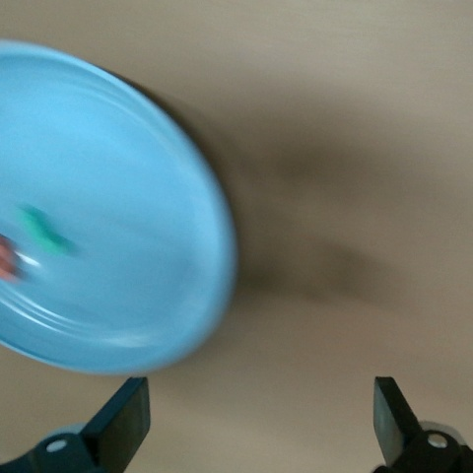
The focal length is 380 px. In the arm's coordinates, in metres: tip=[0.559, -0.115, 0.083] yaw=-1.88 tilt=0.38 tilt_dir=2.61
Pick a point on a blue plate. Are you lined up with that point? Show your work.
Blue plate: at (116, 148)
Spot straight below the gripper: (282, 277)
Offset right in the image ~ -0.091 m
Offset up in the image ~ 0.082 m
Image right, in the arm's axes = (cos(yaw), sin(yaw)) = (cos(-1.88), sin(-1.88)) = (-0.304, -0.953)
Image up, in the arm's axes = (-sin(yaw), cos(yaw)) = (0.953, -0.304)
Move = offset right * image right + offset up * image up = -0.091 * (-0.304, -0.953) + 0.082 * (0.953, -0.304) = (0.106, 0.062) m
Goal = tip + move = (0.559, -0.115) + (0.106, 0.062) = (0.665, -0.053) m
Length of the move = sqrt(0.106**2 + 0.062**2) = 0.123 m
Lined up (within 0.02 m)? 0.123 >= 0.02, so no
